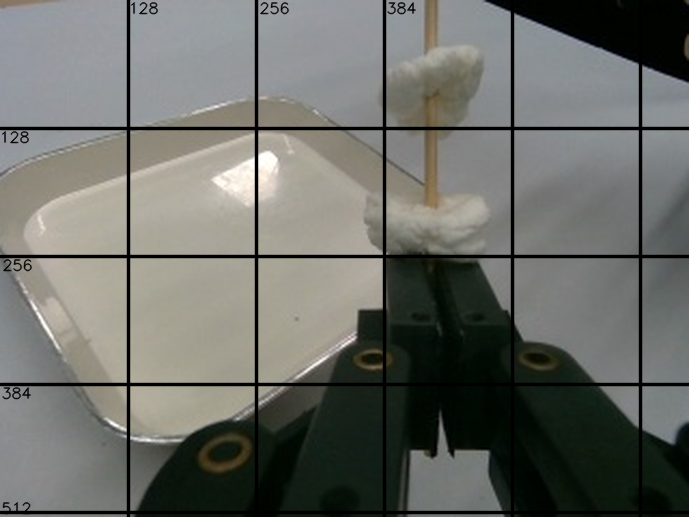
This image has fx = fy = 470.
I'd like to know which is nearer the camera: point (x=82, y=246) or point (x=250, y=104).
Point (x=82, y=246).

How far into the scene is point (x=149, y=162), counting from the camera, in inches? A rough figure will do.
9 inches.

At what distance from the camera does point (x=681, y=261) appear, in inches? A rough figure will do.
8 inches.

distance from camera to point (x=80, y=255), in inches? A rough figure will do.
7 inches.

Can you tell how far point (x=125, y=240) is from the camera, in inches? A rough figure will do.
8 inches.

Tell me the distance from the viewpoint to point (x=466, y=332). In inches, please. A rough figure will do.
3 inches.

